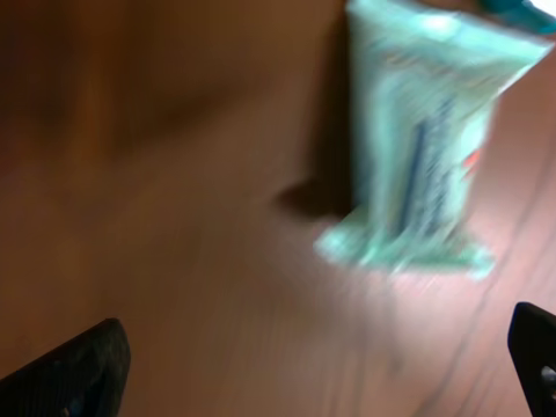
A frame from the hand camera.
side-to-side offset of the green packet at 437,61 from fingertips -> Maybe 5cm right.
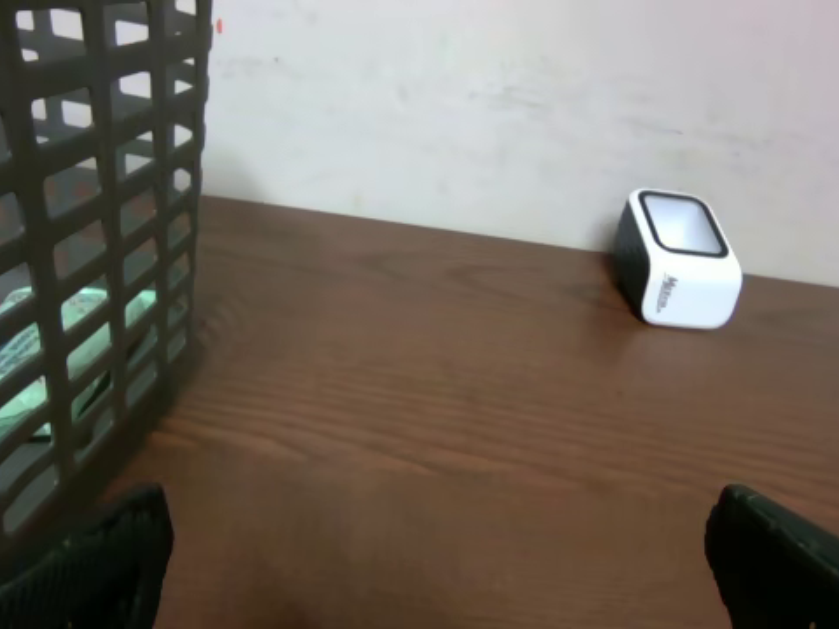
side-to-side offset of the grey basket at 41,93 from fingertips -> Maybe 10cm left.
